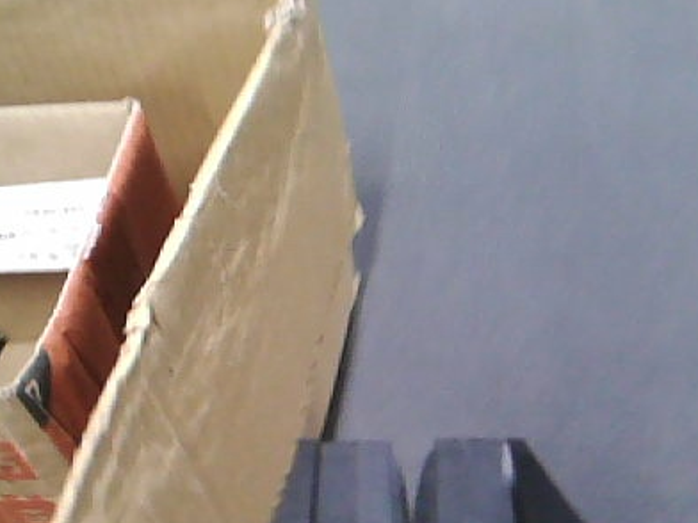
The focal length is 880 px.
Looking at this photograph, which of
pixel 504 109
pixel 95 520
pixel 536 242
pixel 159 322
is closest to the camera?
pixel 95 520

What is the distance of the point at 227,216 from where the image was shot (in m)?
0.289

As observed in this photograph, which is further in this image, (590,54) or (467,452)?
(590,54)

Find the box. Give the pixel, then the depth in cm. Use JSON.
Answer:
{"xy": [207, 440], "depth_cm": 27.7}

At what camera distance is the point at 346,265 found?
0.461 m

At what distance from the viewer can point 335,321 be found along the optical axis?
446 mm

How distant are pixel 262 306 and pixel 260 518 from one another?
8.2cm

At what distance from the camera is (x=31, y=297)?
1.541 feet

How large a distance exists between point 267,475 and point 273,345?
0.050 m

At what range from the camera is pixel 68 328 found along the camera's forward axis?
0.289 meters

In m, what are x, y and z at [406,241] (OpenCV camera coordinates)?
(0.035, -0.013, 0.534)

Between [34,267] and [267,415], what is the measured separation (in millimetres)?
148

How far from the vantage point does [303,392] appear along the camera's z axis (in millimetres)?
389

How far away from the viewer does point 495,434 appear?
428mm

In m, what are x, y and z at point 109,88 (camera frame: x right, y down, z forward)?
(-0.114, -0.083, 0.430)

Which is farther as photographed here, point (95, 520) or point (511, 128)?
point (511, 128)

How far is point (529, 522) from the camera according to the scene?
91 millimetres

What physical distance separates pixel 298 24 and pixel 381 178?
231 millimetres

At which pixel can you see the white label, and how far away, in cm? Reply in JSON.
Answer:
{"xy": [16, 223], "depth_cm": 39.9}
